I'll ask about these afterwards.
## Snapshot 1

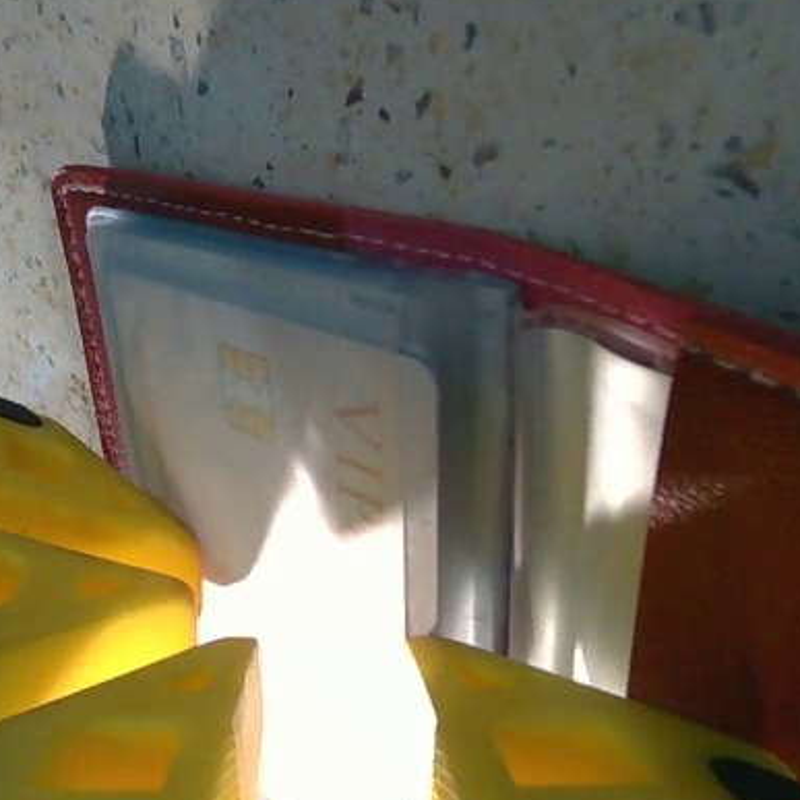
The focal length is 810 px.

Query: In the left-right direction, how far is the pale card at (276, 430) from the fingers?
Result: 0.7cm to the left or so.
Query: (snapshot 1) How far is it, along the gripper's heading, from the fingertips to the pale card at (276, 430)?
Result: The pale card at (276, 430) is 1.5cm ahead.
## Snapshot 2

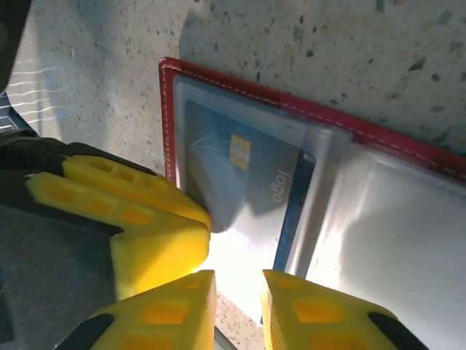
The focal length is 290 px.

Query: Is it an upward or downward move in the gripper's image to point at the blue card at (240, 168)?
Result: Looks like up.
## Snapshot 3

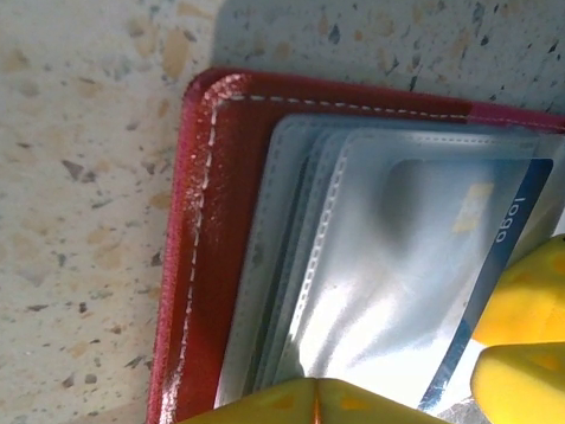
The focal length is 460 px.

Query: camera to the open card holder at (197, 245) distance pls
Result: The open card holder at (197, 245) sits about 6.4cm away.
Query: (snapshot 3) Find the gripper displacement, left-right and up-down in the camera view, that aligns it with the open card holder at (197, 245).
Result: Shift it 1.7cm to the left and 4.2cm up.
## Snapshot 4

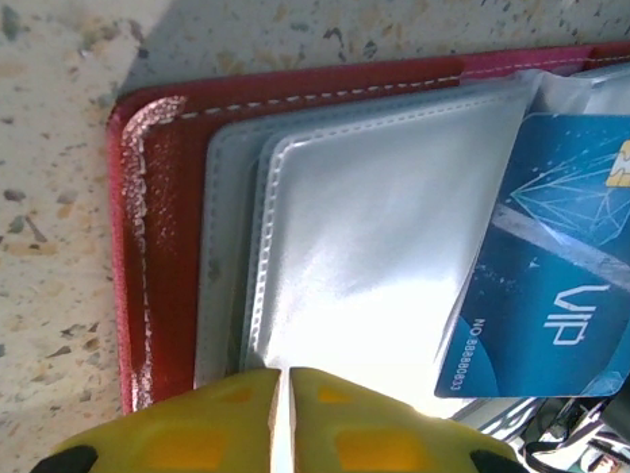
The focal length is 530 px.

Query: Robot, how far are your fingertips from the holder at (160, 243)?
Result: The holder at (160, 243) is 4.2cm away.
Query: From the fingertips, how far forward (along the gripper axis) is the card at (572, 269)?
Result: Still 3.3cm.
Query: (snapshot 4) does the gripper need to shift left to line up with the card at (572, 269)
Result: Nope.
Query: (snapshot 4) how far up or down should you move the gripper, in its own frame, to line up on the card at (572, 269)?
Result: It's 0.4cm up.
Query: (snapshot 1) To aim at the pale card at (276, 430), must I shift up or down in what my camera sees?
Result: The answer is up.
